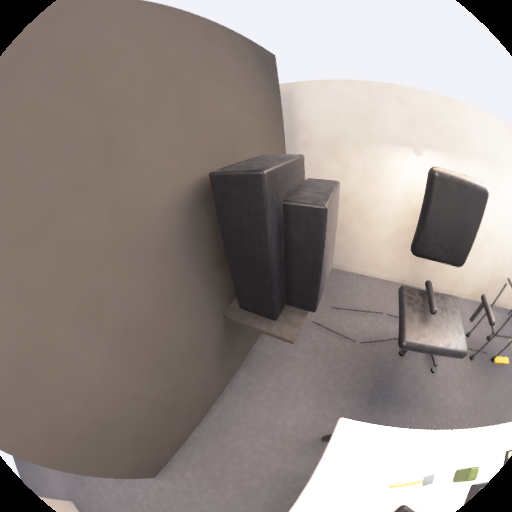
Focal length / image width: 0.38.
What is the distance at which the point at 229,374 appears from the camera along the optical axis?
4.665 ft

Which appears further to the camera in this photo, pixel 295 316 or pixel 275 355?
pixel 275 355

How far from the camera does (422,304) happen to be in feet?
3.412

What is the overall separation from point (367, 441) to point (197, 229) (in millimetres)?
1234

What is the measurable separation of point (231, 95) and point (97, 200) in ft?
2.765

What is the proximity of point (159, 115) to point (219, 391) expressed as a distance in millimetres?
1811

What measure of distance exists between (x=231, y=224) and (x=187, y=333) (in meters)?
0.593

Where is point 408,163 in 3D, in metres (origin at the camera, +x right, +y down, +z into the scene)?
(1.502, -0.911, 1.362)

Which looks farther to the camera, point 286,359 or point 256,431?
point 286,359

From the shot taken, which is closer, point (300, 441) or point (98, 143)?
point (98, 143)

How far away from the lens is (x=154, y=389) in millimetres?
727

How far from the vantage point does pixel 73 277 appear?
1.306 feet

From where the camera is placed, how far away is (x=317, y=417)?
43.33 inches

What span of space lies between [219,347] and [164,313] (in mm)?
602

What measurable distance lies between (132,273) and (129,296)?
3.41 inches

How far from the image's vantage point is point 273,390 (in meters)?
1.356

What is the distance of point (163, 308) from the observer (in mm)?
750

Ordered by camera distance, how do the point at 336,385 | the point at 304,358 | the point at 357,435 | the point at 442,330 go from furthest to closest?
the point at 304,358, the point at 336,385, the point at 442,330, the point at 357,435

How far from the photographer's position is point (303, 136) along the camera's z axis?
1774 mm

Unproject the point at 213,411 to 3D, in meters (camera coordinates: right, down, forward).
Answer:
(-0.349, 1.275, 1.225)

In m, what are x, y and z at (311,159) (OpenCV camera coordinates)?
(0.601, -1.045, 1.887)

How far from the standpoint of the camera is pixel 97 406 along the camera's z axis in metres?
0.435

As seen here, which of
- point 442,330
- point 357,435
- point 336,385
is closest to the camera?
point 357,435
